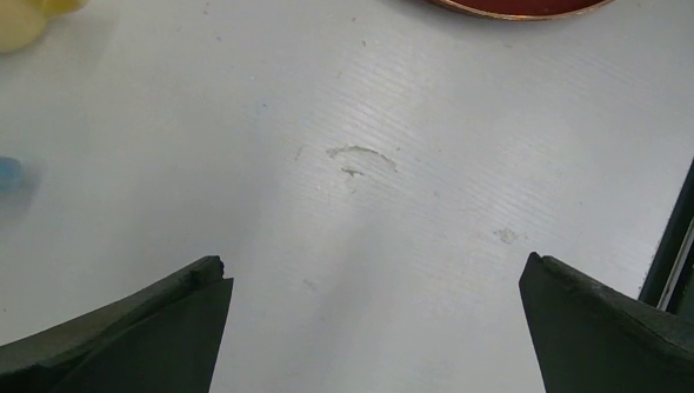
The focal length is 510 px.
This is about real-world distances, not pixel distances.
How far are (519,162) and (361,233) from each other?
123mm

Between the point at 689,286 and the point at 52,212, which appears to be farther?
the point at 689,286

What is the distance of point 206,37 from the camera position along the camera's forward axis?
332 millimetres

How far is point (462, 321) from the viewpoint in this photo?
34.7cm

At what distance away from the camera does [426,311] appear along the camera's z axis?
0.345 m

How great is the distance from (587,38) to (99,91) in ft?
1.092

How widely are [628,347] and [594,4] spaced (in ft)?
1.046

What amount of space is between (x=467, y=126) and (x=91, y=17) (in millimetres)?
250

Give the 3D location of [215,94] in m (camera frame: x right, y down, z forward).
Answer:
(-0.084, -0.064, 0.332)

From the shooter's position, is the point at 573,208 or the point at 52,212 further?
the point at 573,208

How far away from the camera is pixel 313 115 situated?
33.8 cm

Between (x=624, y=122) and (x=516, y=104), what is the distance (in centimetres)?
8.6

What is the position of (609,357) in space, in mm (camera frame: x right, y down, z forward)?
(49, 30, 91)

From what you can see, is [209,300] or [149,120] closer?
[209,300]

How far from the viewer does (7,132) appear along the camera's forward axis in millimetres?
320

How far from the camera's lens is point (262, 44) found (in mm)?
335

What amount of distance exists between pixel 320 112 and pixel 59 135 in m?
0.160

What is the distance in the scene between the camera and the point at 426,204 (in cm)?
34.6

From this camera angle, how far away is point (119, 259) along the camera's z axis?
326 mm

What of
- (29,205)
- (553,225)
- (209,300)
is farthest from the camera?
(553,225)

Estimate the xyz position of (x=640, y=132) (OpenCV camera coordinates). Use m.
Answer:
(0.217, -0.048, 0.362)

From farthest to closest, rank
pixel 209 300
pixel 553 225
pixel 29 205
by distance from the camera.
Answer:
1. pixel 553 225
2. pixel 29 205
3. pixel 209 300

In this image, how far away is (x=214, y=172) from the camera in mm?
332
